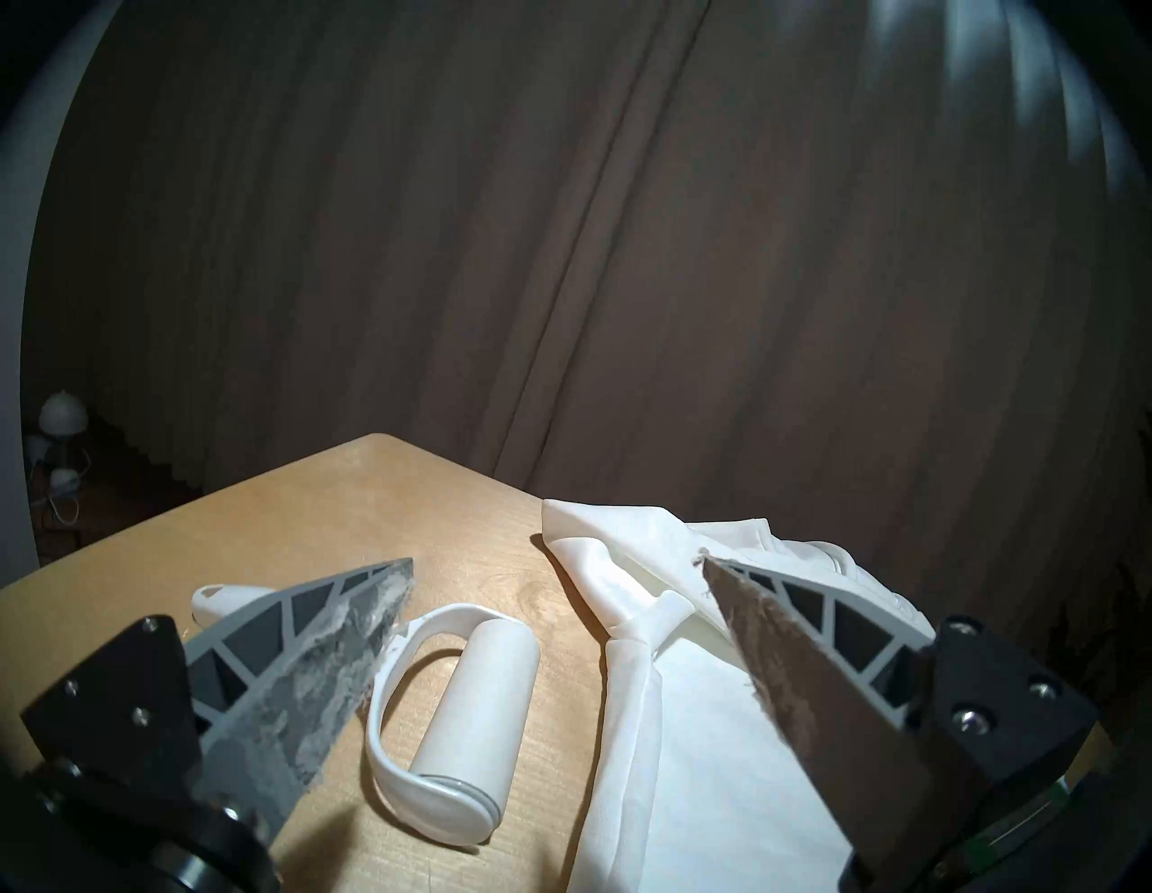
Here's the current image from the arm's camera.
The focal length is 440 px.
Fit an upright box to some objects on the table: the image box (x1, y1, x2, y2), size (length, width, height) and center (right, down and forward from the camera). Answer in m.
white lint roller: [366, 604, 539, 845], [0.115, 0.078, 0.041], [-0.060, 0.132, 0.199] m

